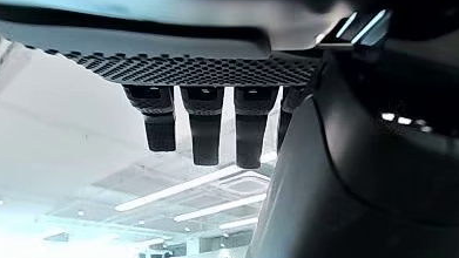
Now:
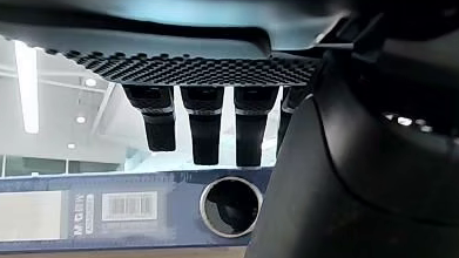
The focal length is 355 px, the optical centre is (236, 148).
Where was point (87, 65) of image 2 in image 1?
on the gripper
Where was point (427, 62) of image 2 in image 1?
on the gripper
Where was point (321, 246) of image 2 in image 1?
on the gripper
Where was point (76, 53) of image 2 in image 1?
on the gripper
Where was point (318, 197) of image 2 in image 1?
on the gripper
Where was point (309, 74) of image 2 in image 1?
on the gripper
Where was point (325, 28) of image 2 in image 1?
on the gripper
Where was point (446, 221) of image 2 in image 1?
on the gripper
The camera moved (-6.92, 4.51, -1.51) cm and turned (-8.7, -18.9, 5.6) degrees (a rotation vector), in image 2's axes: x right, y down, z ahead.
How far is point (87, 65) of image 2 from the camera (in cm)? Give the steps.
Match in image 1: it moves with the camera, so can't triangulate
Estimated depth: about 7.9 cm
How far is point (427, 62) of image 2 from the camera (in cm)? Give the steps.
Match in image 1: it moves with the camera, so can't triangulate
Estimated depth: about 5.8 cm
